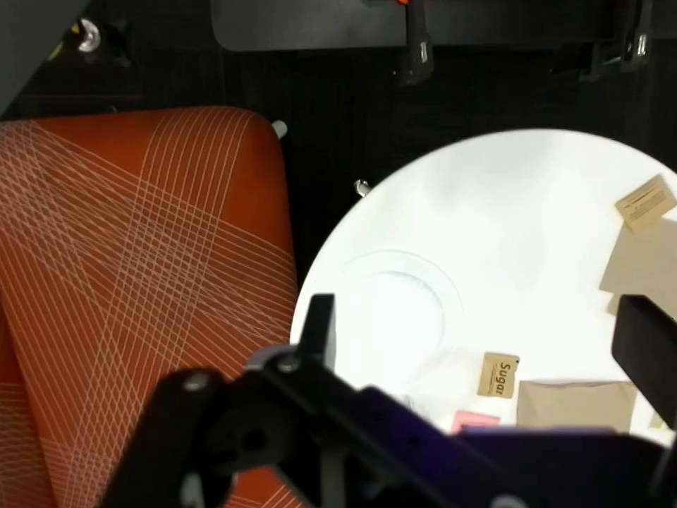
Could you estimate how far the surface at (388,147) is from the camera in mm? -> 1223 millimeters.
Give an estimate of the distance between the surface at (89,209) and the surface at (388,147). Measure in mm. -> 649 millimeters.
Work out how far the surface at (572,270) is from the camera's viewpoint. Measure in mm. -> 631 millimeters.
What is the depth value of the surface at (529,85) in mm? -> 1167 millimeters.
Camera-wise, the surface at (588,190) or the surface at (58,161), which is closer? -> The surface at (588,190).
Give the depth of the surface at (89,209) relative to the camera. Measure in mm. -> 902 millimeters.
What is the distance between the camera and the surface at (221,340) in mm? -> 957 millimeters.
